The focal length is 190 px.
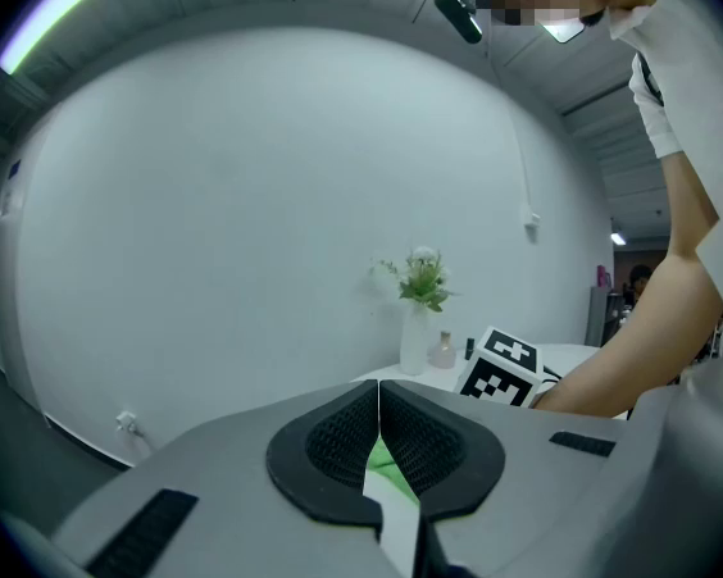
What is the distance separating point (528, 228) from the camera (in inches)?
28.20

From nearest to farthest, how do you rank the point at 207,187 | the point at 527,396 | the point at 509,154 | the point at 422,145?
1. the point at 527,396
2. the point at 207,187
3. the point at 422,145
4. the point at 509,154

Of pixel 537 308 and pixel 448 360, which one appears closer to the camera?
pixel 448 360

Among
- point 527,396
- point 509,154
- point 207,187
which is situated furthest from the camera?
point 509,154

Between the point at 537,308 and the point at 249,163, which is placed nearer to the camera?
the point at 249,163

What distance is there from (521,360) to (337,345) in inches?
19.57

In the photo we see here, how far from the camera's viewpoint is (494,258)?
675mm

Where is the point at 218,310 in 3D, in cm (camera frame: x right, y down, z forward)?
(-41.6, 6.4, 49.6)

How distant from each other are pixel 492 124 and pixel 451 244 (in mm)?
714

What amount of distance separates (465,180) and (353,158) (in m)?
0.437

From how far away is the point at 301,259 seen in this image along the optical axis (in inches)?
21.15

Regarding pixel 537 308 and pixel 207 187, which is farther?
pixel 537 308

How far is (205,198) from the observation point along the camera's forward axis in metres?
0.462

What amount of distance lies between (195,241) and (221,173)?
0.712ft

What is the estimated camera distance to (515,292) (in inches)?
28.10

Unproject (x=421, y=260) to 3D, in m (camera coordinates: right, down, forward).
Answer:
(0.144, -0.069, 0.453)

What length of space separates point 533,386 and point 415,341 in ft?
1.180

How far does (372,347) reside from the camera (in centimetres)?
59.4

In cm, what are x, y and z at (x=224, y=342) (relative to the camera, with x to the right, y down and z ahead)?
(-40.6, 15.9, 50.4)

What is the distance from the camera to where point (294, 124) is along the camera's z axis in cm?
49.5

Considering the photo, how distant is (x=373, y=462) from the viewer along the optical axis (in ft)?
0.731

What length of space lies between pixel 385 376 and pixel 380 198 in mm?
523

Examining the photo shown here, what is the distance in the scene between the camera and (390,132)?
1.833ft
